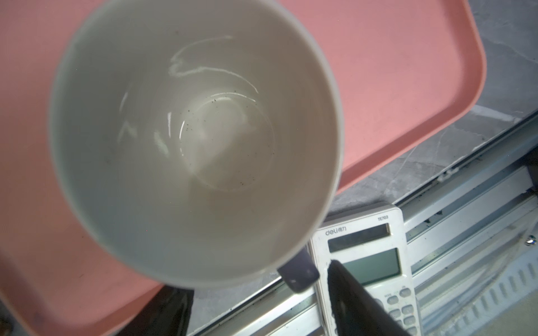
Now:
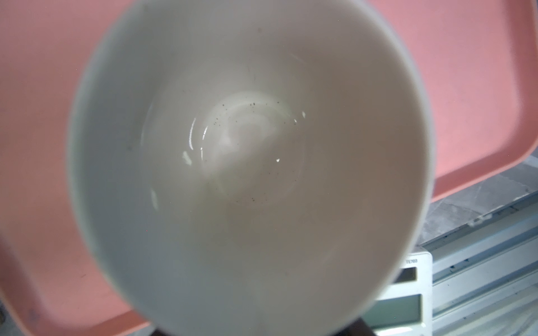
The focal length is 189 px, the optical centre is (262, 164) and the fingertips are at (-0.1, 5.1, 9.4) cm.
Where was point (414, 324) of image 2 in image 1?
[396, 277]
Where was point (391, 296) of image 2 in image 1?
[370, 253]
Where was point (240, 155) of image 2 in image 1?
[218, 148]
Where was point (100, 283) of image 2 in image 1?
[99, 279]
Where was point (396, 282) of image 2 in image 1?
[373, 239]
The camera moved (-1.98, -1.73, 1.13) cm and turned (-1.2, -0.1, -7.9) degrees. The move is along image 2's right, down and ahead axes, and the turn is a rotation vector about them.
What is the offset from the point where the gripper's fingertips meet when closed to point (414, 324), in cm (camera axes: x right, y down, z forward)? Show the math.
In image 1: (396, 277)
Lens distortion: small
Without the rotation = (396, 277) rotated by (1.2, 0.1, 7.9) degrees = (378, 289)
Parallax in x = 378 − 414 = -36 px
Pixels from centre = 378 − 262 = 116 px
Depth = (focal length × move right − pixels from centre × move ahead) ÷ parallax = (189 × (-1.98) − 116 × 1.13) ÷ (-36) = (-374.22 − 131.08) ÷ (-36) = -505.3 ÷ (-36) = 14.0 cm
Right of the camera ≈ 11.3 cm
Down from the camera ≈ 11.1 cm
Offset = (right, down, depth) − fingertips = (11.3, 11.1, 14.0) − (-0.1, 5.1, 9.4) = (11.4, 6.0, 4.6) cm
Would closing now pinch that exact spot? no
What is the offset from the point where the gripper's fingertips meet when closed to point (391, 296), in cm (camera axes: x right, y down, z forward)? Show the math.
In image 1: (370, 253)
Lens distortion: small
Without the rotation = (370, 253) rotated by (1.2, 0.1, 7.9) degrees = (356, 262)
Parallax in x = 356 − 391 = -35 px
Pixels from centre = 356 − 262 = 94 px
Depth = (focal length × move right − pixels from centre × move ahead) ÷ parallax = (189 × (-1.98) − 94 × 1.13) ÷ (-35) = (-374.22 − 106.22) ÷ (-35) = -480.44 ÷ (-35) = 13.7 cm
Right of the camera ≈ 9.4 cm
Down from the camera ≈ 8.9 cm
Offset = (right, down, depth) − fingertips = (9.4, 8.9, 13.7) − (-0.1, 5.1, 9.4) = (9.5, 3.8, 4.3) cm
Would closing now pinch that exact spot? no
